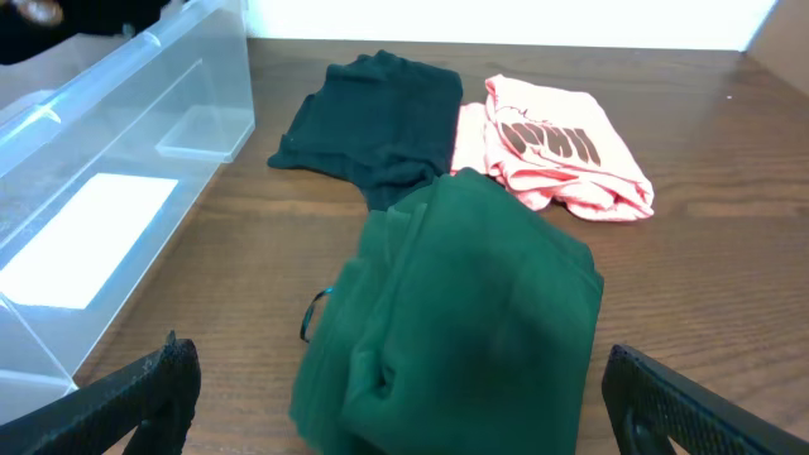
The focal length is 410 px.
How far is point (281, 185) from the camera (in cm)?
34.2
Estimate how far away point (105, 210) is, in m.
0.23
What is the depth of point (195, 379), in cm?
9.6
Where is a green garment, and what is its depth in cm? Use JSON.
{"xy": [443, 372], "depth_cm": 16.9}
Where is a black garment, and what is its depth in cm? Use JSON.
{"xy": [369, 137], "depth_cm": 36.3}
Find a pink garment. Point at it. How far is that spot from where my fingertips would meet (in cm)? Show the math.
Where the fingertips would meet: pixel (399, 376), depth ≈ 9.5 cm
Pink garment: pixel (537, 139), depth ≈ 32.3 cm
Ahead = object depth - fingertip depth = 32.3 - 9.5 = 22.8 cm
Right of the fingertips ≈ 10.8 cm
Down from the fingertips ≈ -10.3 cm
Straight-line distance = √(ahead² + right² + down²) = √(22.8² + 10.8² + (-10.3)²) = 27.3 cm
